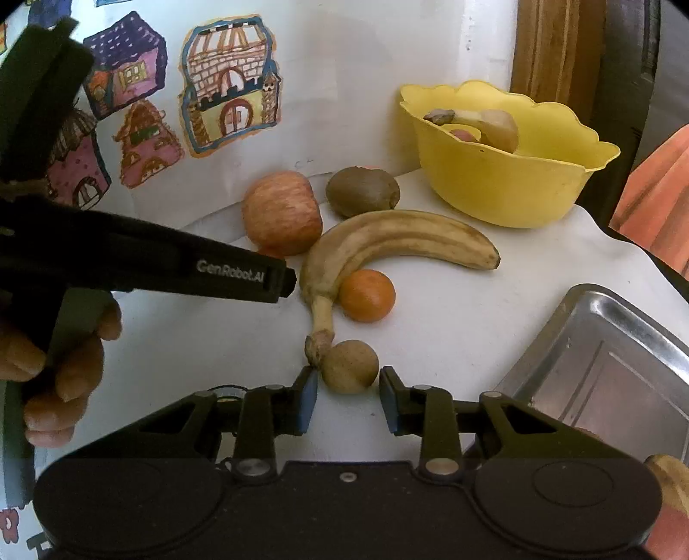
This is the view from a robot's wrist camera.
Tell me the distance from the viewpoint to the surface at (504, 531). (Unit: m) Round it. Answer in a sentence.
I'd say 0.04 m.

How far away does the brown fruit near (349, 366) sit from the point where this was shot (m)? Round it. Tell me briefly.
About 0.15 m from the camera.

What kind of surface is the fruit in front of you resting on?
A white-covered tabletop

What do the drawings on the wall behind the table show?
They show colorful houses and buildings, one of them with a brick pattern.

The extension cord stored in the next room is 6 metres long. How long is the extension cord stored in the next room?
6 metres

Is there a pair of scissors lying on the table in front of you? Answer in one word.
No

